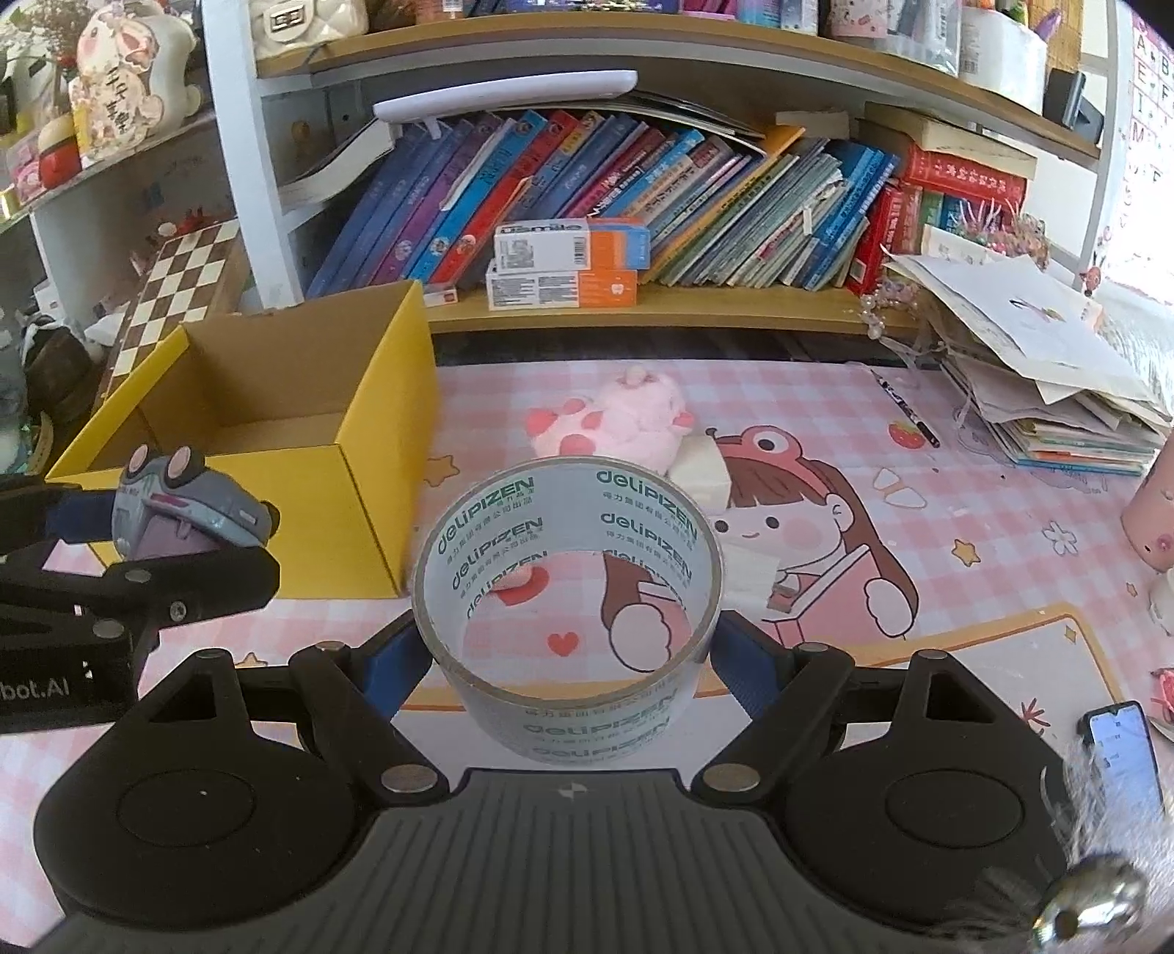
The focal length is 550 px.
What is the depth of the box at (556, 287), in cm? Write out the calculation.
Actual size ≈ 14.4 cm
Endpoints: (486, 287), (636, 287)
Apparent size = 636 - 486 = 150 px
Distance = focal length × actual size / apparent size = 550 × 14.4 / 150 = 52.8 cm
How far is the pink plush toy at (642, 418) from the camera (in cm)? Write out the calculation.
Actual size ≈ 8.4 cm
Endpoints: (561, 407), (693, 426)
Apparent size = √((693 - 561)² + (426 - 407)²) = 133 px
Distance = focal length × actual size / apparent size = 550 × 8.4 / 133 = 34.7 cm
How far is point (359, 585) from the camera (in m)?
0.307
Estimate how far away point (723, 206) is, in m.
0.494
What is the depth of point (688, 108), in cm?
43.5
